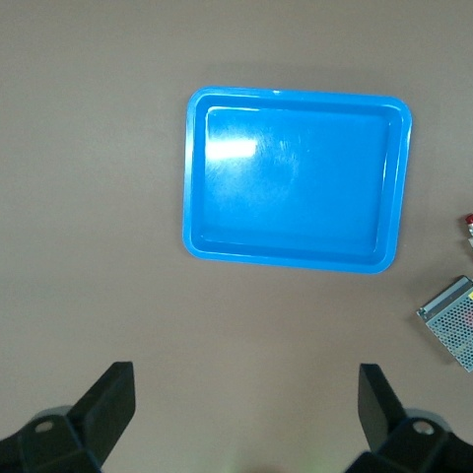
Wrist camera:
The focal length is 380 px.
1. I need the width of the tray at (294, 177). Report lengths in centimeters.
33.3cm
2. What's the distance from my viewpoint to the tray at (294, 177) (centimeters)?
60.7cm
